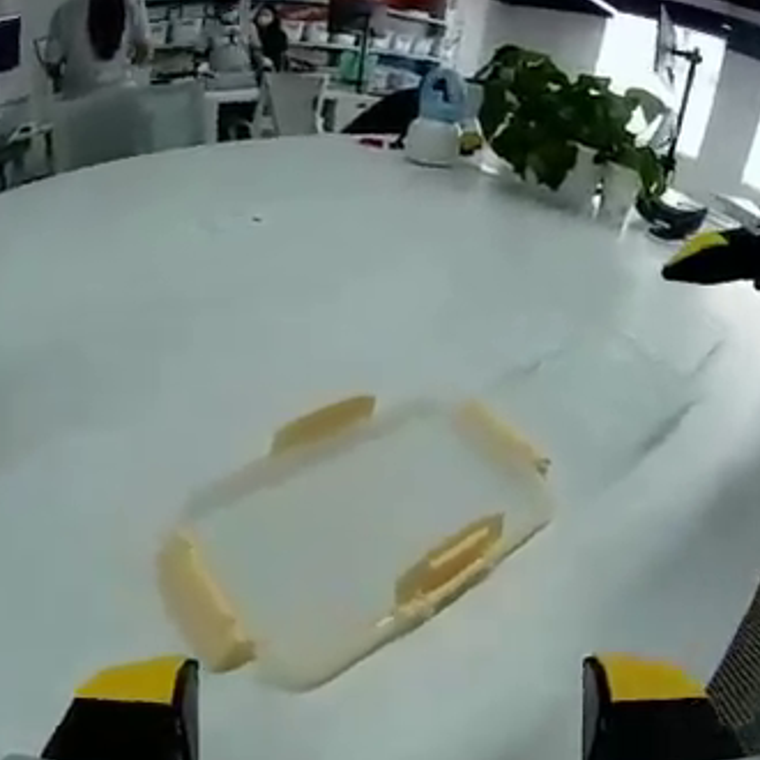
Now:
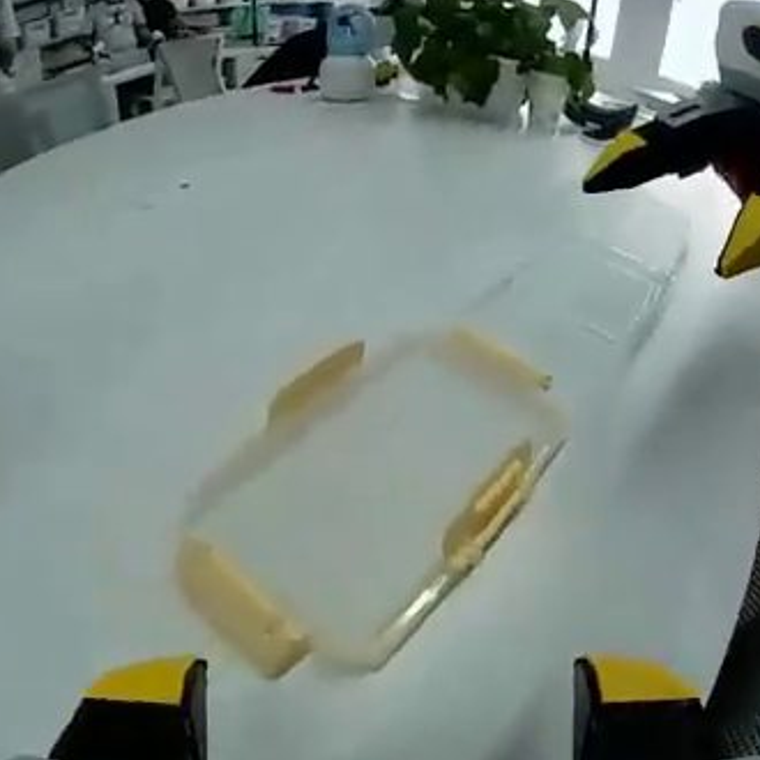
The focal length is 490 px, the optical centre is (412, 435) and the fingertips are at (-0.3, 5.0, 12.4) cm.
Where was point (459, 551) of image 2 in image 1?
[410, 602]
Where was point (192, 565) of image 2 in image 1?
[171, 557]
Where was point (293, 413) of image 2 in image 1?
[296, 448]
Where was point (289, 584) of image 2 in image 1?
[249, 593]
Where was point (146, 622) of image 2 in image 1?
[119, 601]
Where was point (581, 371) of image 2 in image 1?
[581, 461]
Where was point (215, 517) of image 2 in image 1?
[201, 523]
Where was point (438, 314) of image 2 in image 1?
[458, 385]
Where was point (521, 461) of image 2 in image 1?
[490, 532]
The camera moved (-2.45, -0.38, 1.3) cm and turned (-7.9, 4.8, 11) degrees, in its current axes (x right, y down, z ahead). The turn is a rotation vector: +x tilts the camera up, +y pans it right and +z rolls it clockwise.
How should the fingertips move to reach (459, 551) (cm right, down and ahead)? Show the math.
Same point in image 1: (410, 602)
Lens distortion: small
Without the rotation = (410, 602) rotated by (7.9, -4.8, -11) degrees = (394, 531)
Parallax in x = 394 - 459 = -65 px
Pixels from centre = 394 - 412 = -18 px
Depth = (focal length * move right - pixels from centre * move ahead) / parallax = (490 * (-2.45) - (-18) * 1.3) / (-65) = (-1200.5 - (-23.4)) / (-65) = -1177.1 / (-65) = 18.1 cm
Right of the camera = (x - centre x) * depth / focal length = (459 - 412) * 18.1 / 490 = 1.7 cm
Down from the camera = (y - centre y) * depth / focal length = (551 - 435) * 18.1 / 490 = 4.3 cm
Offset = (right, down, depth) - fingertips = (1.7, 4.3, 18.1) - (-0.3, 5.0, 12.4) = (2.0, -0.7, 5.7) cm
Between the fingers? no
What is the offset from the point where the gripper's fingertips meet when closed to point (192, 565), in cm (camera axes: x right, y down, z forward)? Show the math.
Same point in image 1: (171, 557)
Lens distortion: too large to triangulate
Depth ~ 18.1 cm
Right of the camera ~ -9.0 cm
Down from the camera ~ 5.3 cm
Offset = (right, down, depth) - fingertips = (-9.0, 5.3, 18.1) - (-0.3, 5.0, 12.4) = (-8.7, 0.3, 5.7) cm
Between the fingers? no
